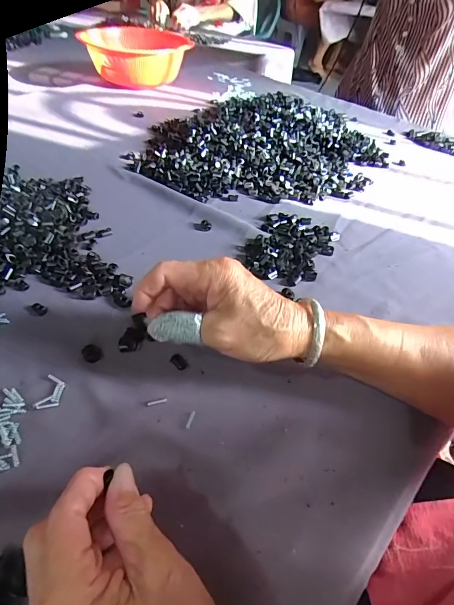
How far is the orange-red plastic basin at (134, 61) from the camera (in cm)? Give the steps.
Edge pixels: (80, 42), (194, 42)
Real span ≈ 24.8 cm
Apparent span = 194 − 80 = 114 px
Focal length ≈ 380 px
Distance from the camera = focal length × real span / apparent span = 380 × 24.8 / 114 = 82.7 cm
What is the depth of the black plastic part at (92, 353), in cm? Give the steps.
Edge pixels: (80, 353), (103, 353)
Real span ≈ 1.9 cm
Apparent span = 103 − 80 = 23 px
Distance from the camera = focal length × real span / apparent span = 380 × 1.9 / 23 = 31.4 cm
